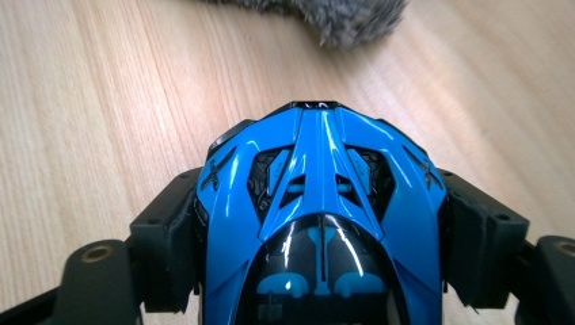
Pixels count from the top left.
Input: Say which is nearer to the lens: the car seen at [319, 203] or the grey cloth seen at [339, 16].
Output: car
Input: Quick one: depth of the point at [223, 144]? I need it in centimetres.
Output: 7.5
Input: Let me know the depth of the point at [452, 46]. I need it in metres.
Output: 0.138
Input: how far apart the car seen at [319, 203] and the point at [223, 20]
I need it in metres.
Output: 0.109
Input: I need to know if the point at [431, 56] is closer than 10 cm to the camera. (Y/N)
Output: N
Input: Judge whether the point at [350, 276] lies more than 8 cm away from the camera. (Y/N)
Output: N
